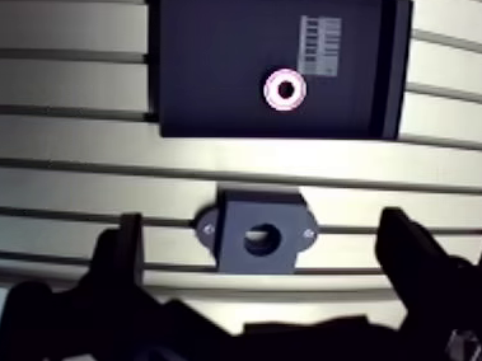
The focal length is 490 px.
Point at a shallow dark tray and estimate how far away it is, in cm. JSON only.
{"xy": [213, 61], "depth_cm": 39.4}
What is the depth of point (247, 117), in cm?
41.2
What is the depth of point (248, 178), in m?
0.443
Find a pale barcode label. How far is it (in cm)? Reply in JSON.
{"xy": [321, 47], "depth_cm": 39.1}
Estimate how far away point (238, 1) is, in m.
0.377
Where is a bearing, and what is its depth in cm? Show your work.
Pixel: (285, 89)
Endpoints: (284, 69), (284, 111)
Apparent size = 111 − 69 = 42 px
True size ≈ 3.5 cm
Depth = focal length × true size / apparent size = 490 × 3.5 / 42 = 40.8 cm
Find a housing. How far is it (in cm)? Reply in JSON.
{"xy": [260, 234], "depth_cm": 46.1}
